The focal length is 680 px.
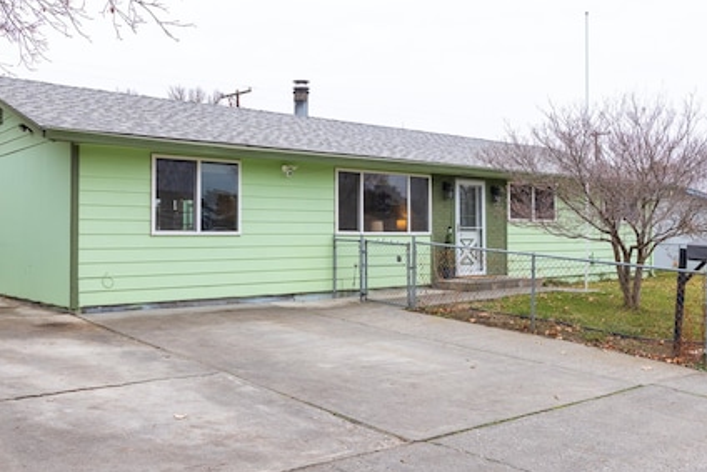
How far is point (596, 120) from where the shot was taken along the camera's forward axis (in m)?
11.1

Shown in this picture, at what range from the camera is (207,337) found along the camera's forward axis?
843 cm

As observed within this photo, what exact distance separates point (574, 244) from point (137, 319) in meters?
11.4

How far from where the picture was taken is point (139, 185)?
1054 centimetres

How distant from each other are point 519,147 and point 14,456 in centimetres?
964

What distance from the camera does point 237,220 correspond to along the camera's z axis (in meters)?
11.5

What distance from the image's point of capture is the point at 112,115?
11.0 meters

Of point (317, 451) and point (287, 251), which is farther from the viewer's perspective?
point (287, 251)

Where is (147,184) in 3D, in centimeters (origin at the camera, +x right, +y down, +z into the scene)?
(-315, -80, 1062)

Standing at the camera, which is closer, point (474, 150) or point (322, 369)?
point (322, 369)

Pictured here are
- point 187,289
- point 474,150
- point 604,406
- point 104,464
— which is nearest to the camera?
point 104,464

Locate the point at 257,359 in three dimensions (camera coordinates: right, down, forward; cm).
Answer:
(-101, 130, 732)

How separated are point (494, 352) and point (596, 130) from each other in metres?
4.83

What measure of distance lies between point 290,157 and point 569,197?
4.72m

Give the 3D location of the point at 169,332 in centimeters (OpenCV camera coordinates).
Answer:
(-229, 120, 867)

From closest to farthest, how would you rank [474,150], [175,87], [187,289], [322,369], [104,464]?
[104,464] < [322,369] < [187,289] < [474,150] < [175,87]

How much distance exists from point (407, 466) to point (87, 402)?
106 inches

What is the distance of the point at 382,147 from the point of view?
1376 cm

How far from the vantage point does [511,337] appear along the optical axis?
9.03m

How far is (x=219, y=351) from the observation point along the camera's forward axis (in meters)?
7.68

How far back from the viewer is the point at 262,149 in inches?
436

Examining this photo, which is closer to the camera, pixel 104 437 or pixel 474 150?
pixel 104 437

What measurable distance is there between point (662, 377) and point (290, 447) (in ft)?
14.3
